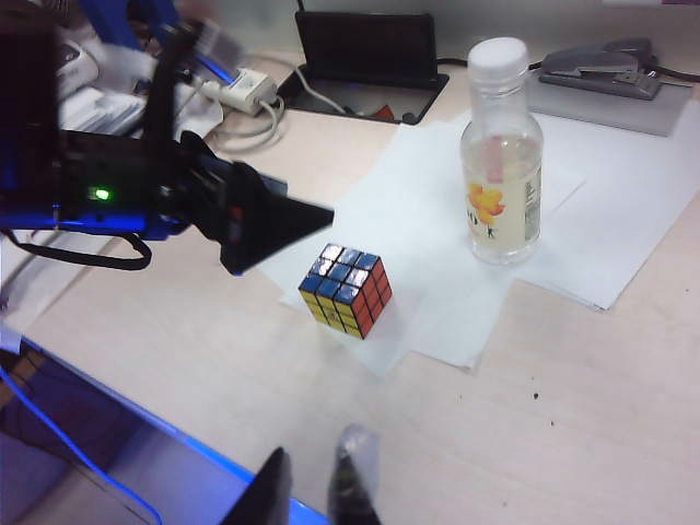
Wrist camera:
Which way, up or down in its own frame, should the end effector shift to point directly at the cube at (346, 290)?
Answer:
Down.
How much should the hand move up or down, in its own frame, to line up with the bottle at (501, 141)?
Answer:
3.9 cm down.
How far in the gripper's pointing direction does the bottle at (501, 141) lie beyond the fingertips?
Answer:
30.9 cm forward.
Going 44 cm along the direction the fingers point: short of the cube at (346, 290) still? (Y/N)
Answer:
N.
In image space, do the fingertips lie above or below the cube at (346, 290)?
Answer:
Below.
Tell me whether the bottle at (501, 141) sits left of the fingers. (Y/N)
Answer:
N.
